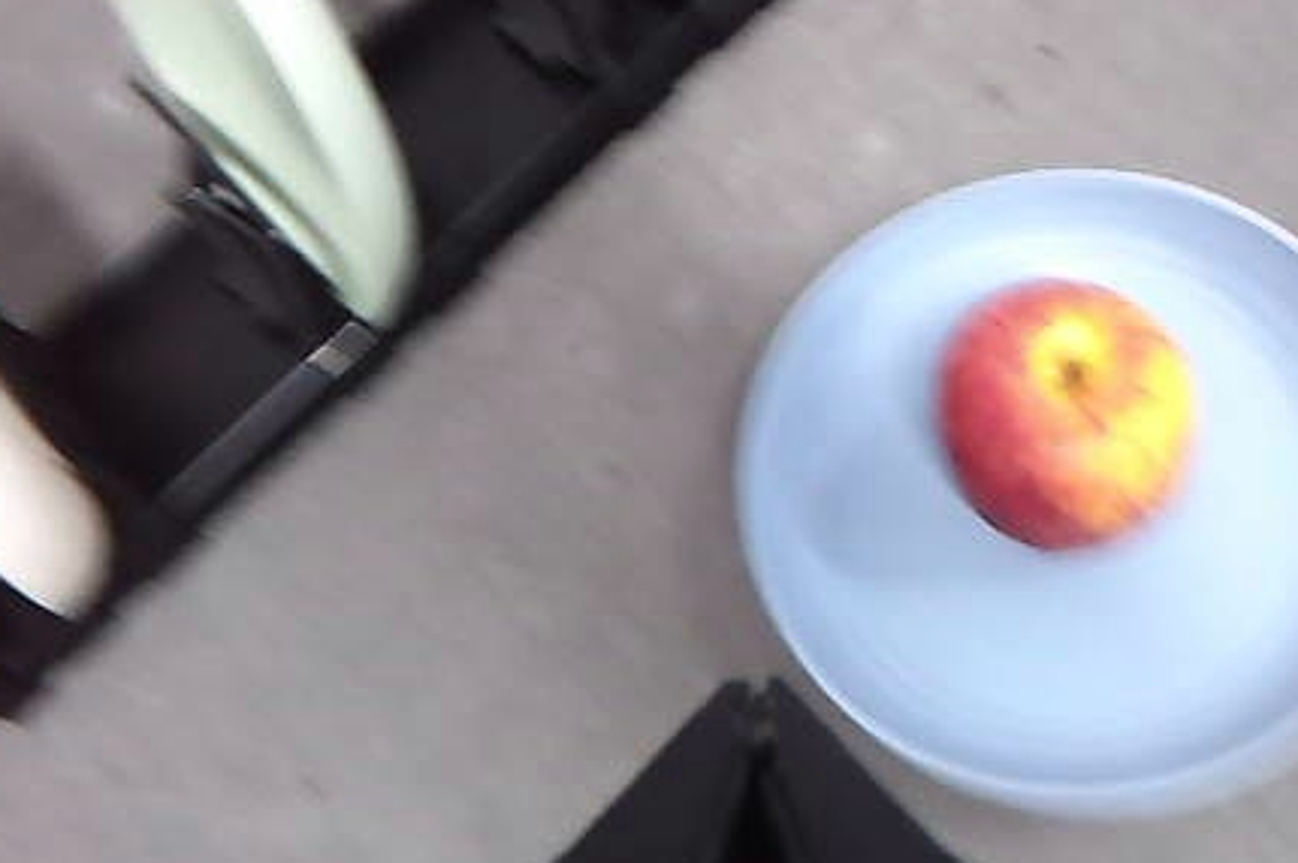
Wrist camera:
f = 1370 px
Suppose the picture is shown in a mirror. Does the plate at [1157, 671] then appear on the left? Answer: Yes
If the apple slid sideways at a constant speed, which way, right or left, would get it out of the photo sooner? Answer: Right
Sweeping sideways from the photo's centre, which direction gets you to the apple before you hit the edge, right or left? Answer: Right
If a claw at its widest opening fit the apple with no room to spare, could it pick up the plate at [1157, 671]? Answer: No
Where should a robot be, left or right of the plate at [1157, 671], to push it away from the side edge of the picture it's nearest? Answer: Right
